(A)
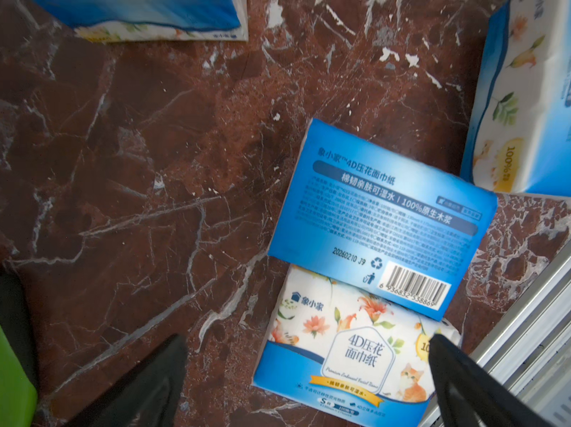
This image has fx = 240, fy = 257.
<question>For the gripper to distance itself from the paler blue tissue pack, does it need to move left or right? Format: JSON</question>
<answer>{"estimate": "left"}</answer>
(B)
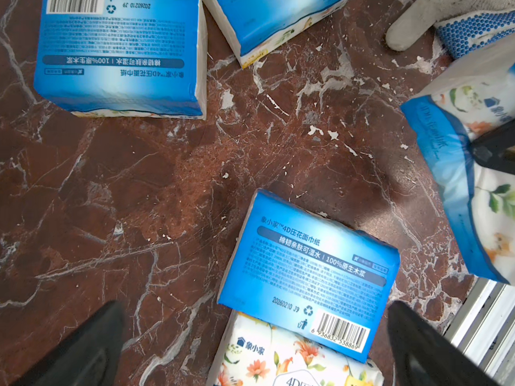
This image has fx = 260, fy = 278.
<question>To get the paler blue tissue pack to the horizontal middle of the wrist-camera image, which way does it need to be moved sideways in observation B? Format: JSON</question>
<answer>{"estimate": "right"}</answer>
